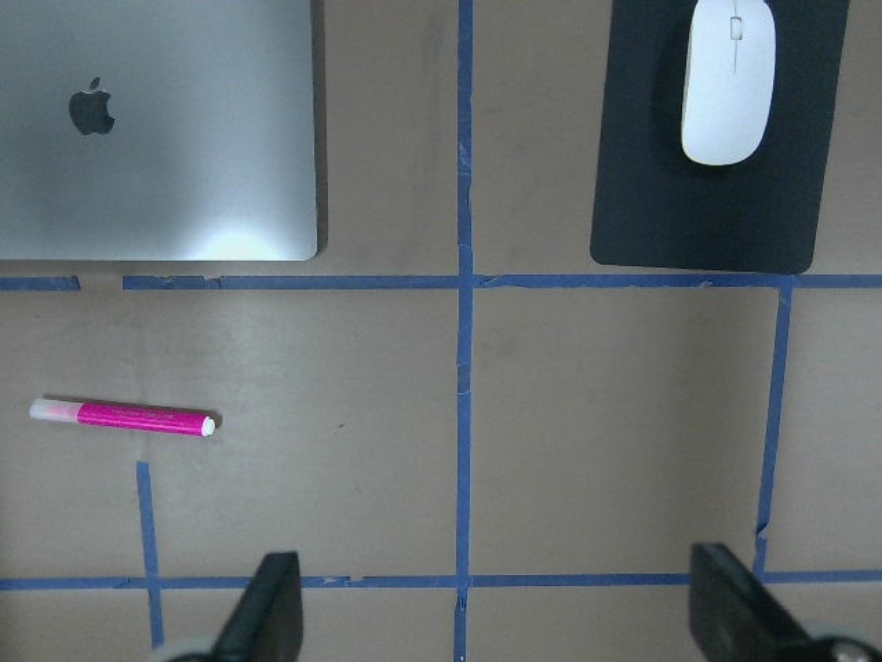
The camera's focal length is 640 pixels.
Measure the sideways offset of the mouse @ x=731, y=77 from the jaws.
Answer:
It's 17.8 centimetres to the right.
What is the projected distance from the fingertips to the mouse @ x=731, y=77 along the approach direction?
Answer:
28.9 centimetres forward.
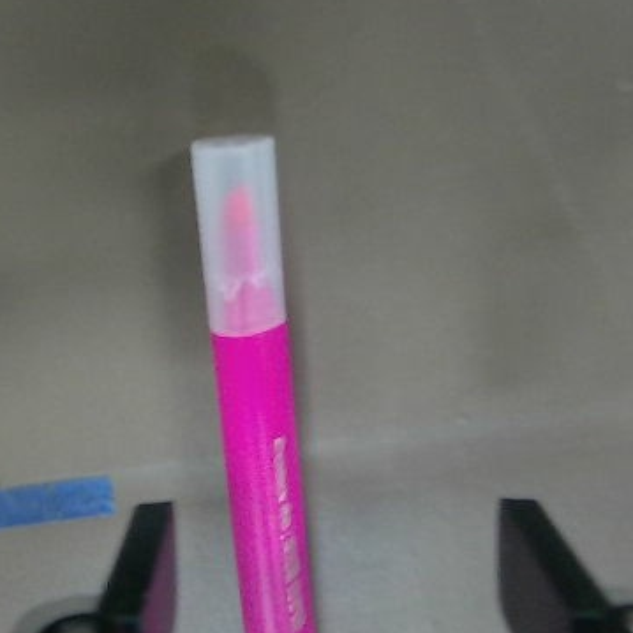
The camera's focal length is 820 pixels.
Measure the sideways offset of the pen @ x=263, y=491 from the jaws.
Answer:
It's 1.4 centimetres to the left.
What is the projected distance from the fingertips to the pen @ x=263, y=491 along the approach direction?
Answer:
0.9 centimetres forward.
